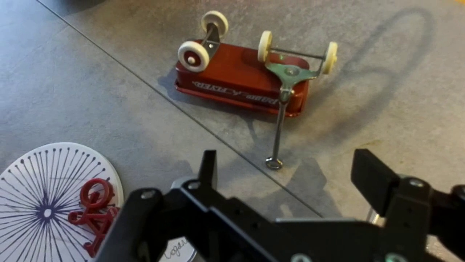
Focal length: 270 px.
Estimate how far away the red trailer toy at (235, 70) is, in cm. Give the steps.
Physical size ≈ 9.3 cm
Opposite edges: (182, 43), (304, 106)
Size in the image = √((304 - 182)² + (106 - 43)²) = 137 px
Depth = focal length × physical size / size in the image = 270 × 9.3 / 137 = 18.3 cm
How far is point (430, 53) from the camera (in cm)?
21.4
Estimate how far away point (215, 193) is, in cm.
11.2
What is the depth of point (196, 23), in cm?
24.1
